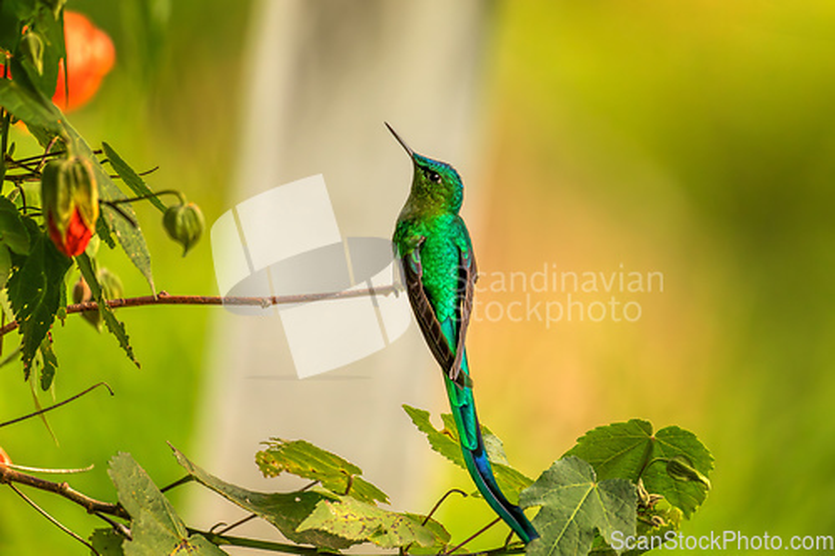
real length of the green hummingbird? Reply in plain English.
The longest measurement of the green hummingbird is around 17.6 cm.
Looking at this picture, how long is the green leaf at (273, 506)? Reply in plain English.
Judging from the image, the green leaf at (273, 506) is about 7.9 cm long.
